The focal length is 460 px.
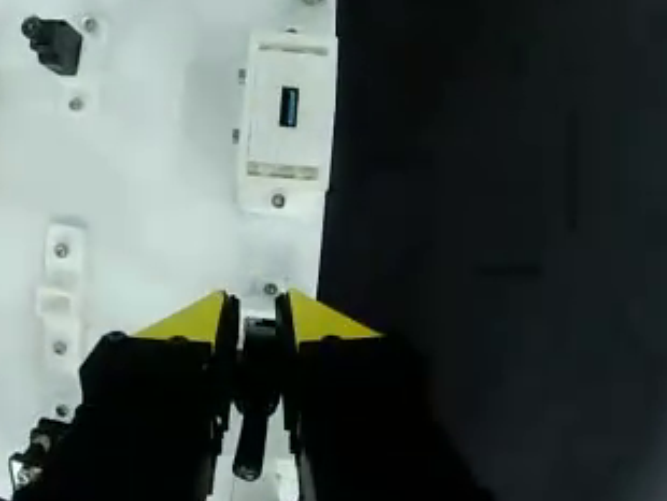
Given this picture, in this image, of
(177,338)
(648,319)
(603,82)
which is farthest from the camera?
(648,319)

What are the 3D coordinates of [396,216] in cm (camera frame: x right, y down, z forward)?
(2.4, -1.2, 17.0)

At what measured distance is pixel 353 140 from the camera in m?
0.164

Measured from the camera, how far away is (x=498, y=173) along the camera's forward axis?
0.573 feet

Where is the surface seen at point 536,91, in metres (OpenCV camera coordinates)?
(0.089, -0.062, 0.172)

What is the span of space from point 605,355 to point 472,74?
154mm

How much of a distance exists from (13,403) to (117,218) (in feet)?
0.320

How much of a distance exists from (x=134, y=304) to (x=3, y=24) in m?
0.123

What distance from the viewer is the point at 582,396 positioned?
19.7 cm

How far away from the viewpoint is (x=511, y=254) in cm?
18.0

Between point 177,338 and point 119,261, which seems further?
point 119,261

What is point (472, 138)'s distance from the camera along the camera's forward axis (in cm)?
17.1

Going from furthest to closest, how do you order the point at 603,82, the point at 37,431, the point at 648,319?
the point at 648,319, the point at 603,82, the point at 37,431

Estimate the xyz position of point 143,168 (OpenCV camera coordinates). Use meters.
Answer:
(-0.065, -0.026, 0.146)

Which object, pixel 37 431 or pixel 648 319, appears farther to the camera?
pixel 648 319

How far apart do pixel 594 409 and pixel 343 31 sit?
22.0 cm

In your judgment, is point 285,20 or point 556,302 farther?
point 556,302

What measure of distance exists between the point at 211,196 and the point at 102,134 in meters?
0.046

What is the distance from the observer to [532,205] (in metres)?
0.178

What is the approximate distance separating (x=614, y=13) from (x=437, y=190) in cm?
13.5

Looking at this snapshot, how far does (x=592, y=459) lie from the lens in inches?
8.03

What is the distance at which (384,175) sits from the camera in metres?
0.168

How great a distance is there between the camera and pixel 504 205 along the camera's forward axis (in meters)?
0.177
